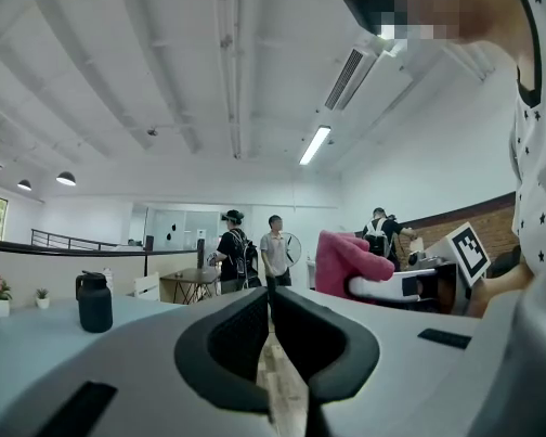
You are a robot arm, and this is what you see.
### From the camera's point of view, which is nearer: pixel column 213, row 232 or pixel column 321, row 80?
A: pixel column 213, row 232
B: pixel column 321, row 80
B: pixel column 321, row 80

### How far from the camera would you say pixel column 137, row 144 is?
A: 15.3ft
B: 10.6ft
B: 10.6ft

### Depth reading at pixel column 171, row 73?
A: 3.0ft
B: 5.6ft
B: 5.6ft

